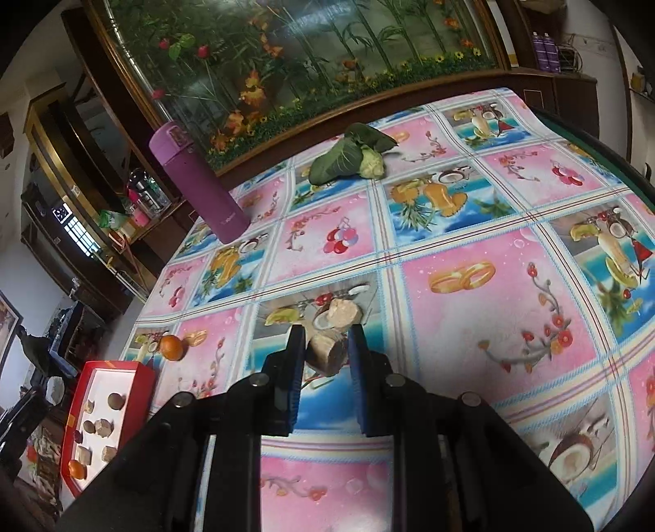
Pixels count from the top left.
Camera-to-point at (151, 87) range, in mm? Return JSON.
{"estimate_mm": 886}
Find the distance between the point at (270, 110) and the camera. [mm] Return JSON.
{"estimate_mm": 1055}
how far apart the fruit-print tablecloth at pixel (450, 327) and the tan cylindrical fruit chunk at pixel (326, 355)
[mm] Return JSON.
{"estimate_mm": 90}
